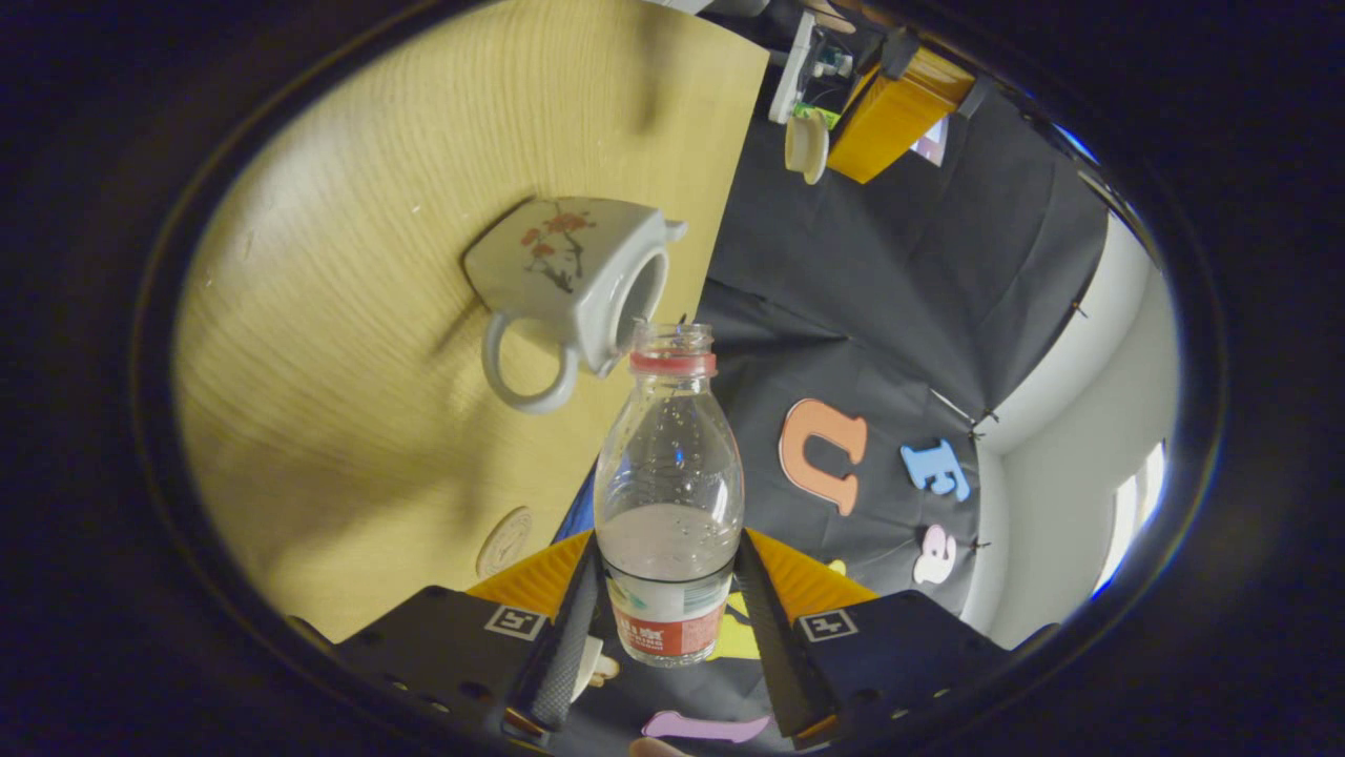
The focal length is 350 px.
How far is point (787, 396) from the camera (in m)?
0.82
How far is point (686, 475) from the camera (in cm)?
11.8
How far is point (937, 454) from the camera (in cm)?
78.7
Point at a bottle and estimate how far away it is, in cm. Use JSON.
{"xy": [669, 464], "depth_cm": 11.9}
